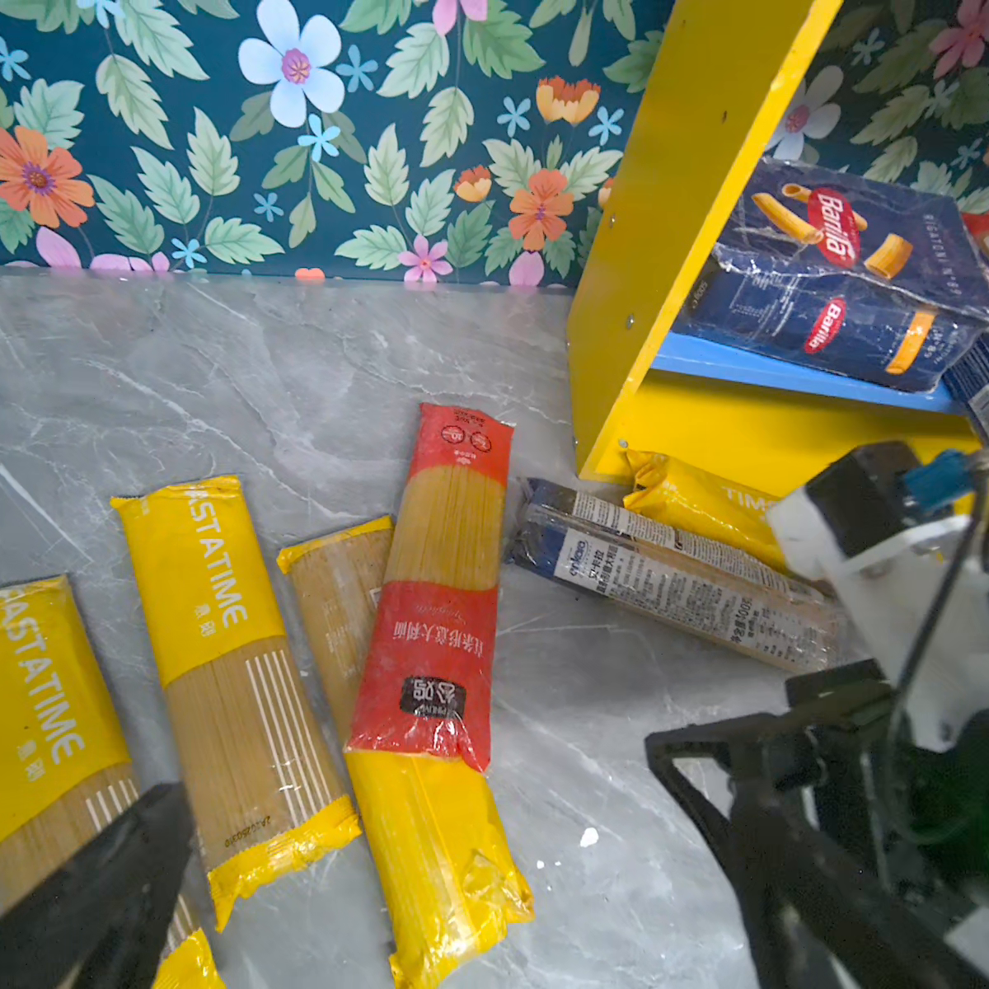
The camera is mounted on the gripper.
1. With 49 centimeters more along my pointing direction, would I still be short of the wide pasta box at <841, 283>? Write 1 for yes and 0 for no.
0
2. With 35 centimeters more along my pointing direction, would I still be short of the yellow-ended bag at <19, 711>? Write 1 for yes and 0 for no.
0
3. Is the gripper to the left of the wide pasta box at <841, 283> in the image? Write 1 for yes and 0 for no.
1
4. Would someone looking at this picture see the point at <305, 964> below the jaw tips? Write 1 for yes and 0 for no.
1
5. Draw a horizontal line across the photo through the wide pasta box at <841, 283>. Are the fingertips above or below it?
below
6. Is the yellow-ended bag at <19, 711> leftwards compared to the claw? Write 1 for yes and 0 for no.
1
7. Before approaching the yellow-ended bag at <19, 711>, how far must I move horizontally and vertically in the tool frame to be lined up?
left: 25.3 centimeters and down: 15.7 centimeters
